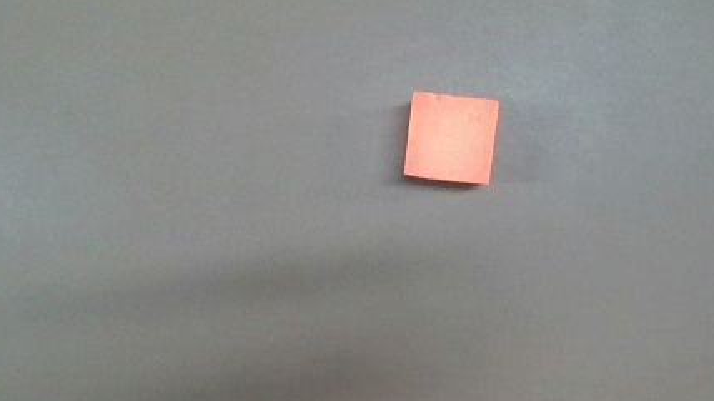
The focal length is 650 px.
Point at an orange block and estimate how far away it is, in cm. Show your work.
Location: (451, 127)
Opposite edges: (408, 133), (494, 142)
Span in pixels = √((494 − 408)² + (142 − 133)²) = 86 px
Real span ≈ 6.2 cm
Depth = focal length × real span / span in pixels = 650 × 6.2 / 86 = 46.9 cm
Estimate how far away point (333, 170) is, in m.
0.52
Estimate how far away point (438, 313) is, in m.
0.54
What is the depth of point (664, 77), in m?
0.50
